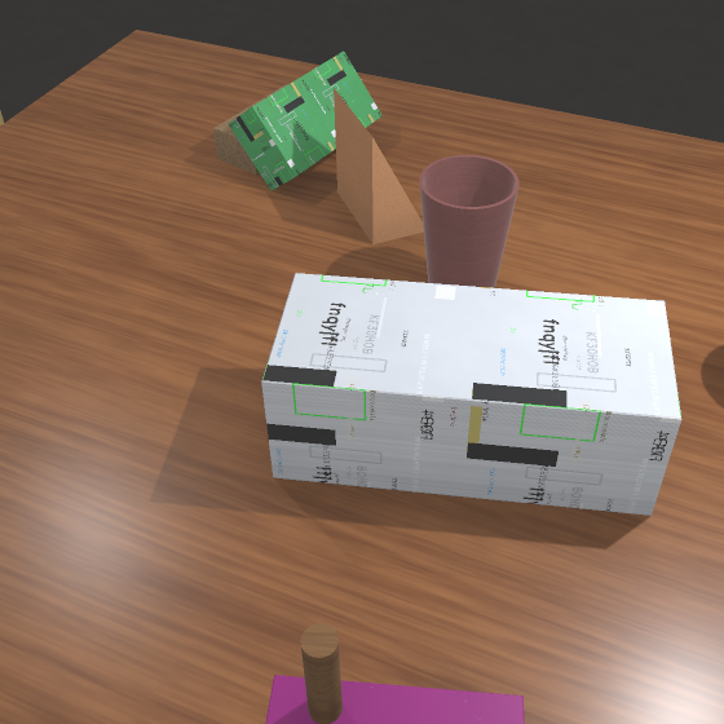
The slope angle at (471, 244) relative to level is 84 deg.
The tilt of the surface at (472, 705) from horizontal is 0 deg.
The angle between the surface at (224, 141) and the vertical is 1 deg.
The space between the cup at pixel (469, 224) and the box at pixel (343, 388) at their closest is 6.9 centimetres.
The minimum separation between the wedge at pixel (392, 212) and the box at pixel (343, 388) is 16.8 centimetres.
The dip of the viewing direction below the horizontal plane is 43 deg.
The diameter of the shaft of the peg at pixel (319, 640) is 1.8 centimetres.
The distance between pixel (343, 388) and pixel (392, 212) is 29.6 centimetres.
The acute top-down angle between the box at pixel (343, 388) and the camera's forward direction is 81 deg.
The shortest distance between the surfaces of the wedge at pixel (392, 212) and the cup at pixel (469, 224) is 6.4 centimetres.
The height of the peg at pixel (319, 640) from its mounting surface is 6.5 centimetres.
